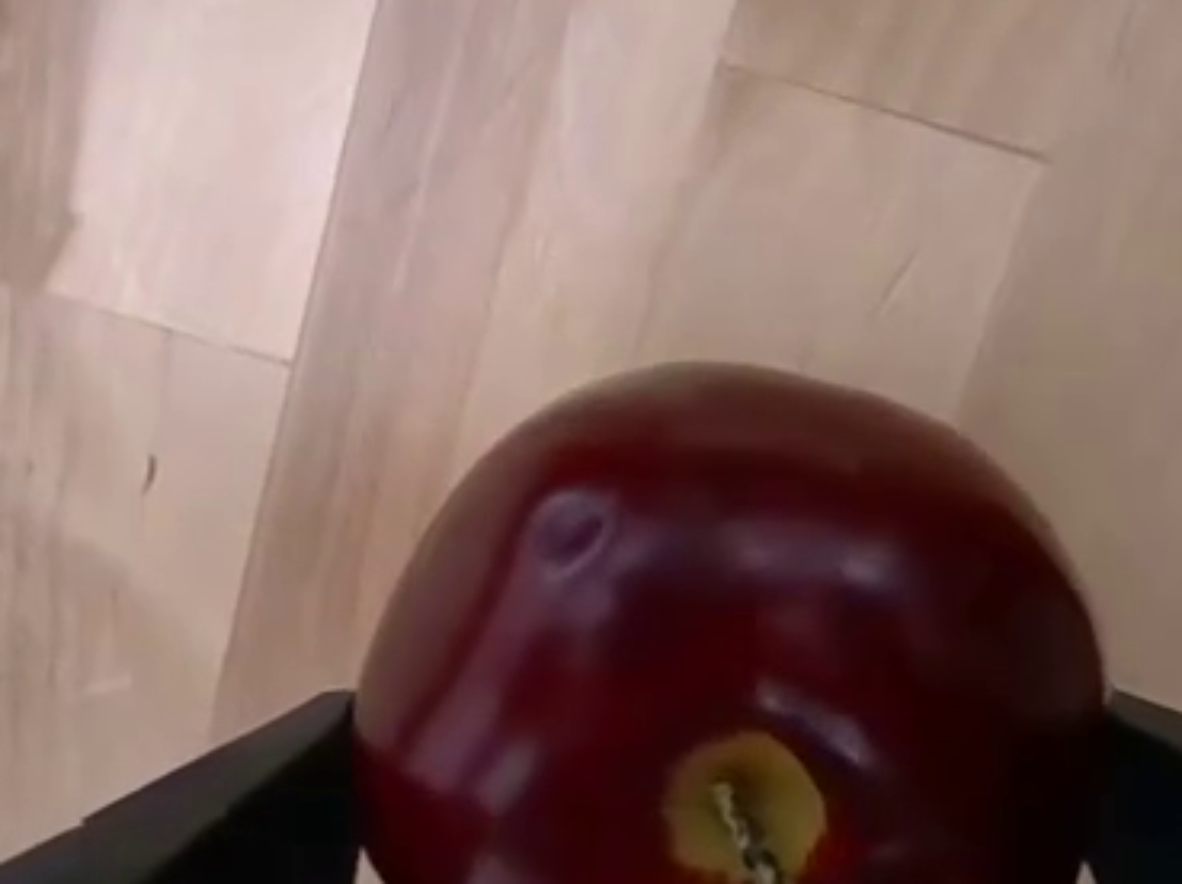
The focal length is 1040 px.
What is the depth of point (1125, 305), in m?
0.14
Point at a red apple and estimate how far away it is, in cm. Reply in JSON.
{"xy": [725, 728], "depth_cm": 7.8}
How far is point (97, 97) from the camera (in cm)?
14.0
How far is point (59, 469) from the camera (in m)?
0.15
